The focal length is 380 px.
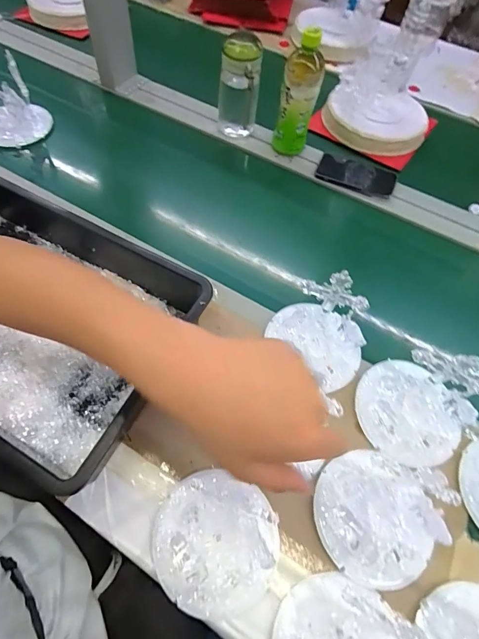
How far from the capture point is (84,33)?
0.92 meters

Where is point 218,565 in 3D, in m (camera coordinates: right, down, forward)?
(-0.022, 0.247, 0.398)

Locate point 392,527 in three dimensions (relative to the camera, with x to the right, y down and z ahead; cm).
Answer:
(16.3, 22.1, 42.8)

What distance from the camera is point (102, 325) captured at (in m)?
0.28

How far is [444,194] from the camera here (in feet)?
2.40

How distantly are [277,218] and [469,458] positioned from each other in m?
0.51

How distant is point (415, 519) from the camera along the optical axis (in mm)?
416

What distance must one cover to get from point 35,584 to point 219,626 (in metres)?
0.21

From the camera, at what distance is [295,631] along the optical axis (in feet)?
1.25

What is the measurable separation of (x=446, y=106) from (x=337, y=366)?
0.74 metres

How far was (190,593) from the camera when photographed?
0.39 meters

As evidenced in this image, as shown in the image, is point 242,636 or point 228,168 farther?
point 228,168

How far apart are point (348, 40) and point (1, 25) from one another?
0.88 meters

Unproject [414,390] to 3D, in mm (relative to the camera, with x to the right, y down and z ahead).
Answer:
(222, 88, 501)

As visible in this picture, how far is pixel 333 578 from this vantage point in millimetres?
407

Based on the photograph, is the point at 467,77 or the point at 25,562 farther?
the point at 467,77

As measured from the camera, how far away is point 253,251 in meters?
0.81

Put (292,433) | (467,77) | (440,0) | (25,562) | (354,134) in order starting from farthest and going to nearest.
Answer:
(467,77)
(354,134)
(440,0)
(25,562)
(292,433)

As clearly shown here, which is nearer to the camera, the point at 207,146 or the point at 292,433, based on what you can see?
the point at 292,433

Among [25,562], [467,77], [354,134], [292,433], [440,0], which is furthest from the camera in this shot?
[467,77]

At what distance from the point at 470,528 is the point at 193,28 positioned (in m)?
1.31

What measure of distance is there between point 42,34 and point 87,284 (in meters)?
1.01

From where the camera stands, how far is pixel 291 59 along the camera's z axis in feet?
1.97
